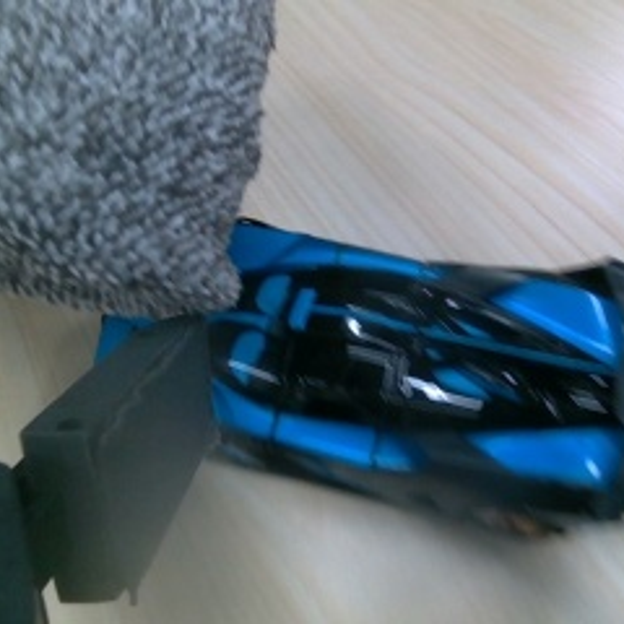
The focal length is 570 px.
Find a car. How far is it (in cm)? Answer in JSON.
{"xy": [414, 375], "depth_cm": 13.0}
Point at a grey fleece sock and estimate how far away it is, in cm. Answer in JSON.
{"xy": [45, 123], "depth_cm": 7.9}
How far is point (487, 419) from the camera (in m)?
0.127
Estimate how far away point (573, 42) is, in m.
0.253
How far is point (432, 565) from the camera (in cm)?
13.7
